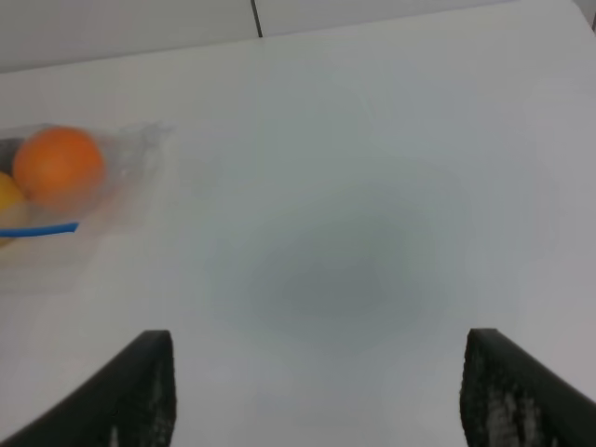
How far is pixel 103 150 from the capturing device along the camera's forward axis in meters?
0.58

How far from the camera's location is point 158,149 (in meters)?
0.57

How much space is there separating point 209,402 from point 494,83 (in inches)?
15.84

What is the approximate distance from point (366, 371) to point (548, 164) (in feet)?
0.80

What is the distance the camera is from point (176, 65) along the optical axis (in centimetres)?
66.0

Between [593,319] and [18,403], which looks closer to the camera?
[18,403]

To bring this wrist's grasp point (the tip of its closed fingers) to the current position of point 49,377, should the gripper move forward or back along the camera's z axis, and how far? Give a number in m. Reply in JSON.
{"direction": "back", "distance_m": 0.023}

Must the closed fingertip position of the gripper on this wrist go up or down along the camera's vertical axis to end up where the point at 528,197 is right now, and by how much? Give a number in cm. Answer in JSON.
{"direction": "up", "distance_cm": 5.4}

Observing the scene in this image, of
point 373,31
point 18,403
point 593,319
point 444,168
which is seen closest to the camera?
point 18,403

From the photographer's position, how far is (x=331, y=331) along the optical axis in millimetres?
411

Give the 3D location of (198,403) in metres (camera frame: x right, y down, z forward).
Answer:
(-0.067, 0.122, 0.391)

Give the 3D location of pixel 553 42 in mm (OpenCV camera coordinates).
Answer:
(265, -190, 584)

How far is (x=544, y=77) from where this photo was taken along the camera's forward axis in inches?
21.72

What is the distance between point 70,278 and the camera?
483 millimetres

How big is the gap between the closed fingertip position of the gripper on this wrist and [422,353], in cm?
28.8

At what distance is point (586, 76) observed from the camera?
0.54m

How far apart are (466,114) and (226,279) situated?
27.6cm

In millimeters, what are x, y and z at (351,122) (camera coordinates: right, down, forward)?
(54, -103, 552)

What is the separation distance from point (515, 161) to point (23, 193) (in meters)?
0.43

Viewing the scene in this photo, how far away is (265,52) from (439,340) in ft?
1.32

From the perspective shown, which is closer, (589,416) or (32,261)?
(589,416)

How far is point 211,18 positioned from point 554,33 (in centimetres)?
37.4

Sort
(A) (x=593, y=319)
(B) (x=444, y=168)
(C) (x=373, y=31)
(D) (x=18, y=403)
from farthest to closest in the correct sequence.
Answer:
(C) (x=373, y=31), (B) (x=444, y=168), (A) (x=593, y=319), (D) (x=18, y=403)

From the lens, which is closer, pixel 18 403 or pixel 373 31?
pixel 18 403

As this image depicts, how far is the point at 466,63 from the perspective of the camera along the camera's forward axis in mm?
582

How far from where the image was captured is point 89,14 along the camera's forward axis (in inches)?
25.46

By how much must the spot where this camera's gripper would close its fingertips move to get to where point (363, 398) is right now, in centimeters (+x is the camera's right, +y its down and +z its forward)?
(4.0, 8.3, 25.5)
